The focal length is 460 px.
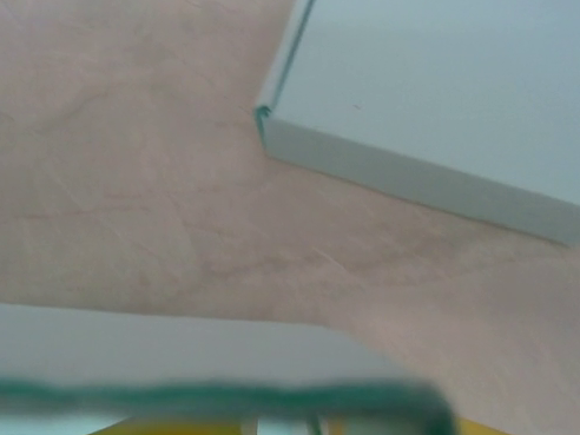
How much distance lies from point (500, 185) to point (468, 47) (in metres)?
0.060

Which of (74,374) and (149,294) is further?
(149,294)

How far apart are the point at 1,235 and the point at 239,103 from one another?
0.131m

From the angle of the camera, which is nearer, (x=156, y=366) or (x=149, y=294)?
(x=156, y=366)

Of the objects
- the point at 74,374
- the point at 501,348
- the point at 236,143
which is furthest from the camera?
the point at 236,143

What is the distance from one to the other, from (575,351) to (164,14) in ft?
0.850

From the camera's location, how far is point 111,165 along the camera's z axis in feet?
0.740

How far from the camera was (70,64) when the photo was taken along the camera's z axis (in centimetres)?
24.1

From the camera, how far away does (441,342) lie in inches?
7.96

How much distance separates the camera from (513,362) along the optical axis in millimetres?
200

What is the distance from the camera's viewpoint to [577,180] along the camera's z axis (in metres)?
0.177

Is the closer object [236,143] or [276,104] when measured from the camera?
[276,104]

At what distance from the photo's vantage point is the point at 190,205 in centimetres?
22.0

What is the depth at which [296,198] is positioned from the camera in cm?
22.0

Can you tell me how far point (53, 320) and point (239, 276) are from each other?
0.085 metres

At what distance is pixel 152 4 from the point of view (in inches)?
9.85

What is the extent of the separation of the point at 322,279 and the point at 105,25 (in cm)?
17.7

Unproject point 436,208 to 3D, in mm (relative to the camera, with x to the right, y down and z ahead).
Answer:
(69, -4, 218)

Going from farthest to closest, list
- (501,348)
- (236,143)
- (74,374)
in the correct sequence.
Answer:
(236,143) > (501,348) > (74,374)

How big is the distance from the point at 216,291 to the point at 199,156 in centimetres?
6.7

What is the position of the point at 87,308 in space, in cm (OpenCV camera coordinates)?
(-9.2, 4.1, 20.7)

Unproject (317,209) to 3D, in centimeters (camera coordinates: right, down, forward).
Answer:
(1.3, -0.4, 21.9)

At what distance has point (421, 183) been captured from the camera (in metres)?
0.199
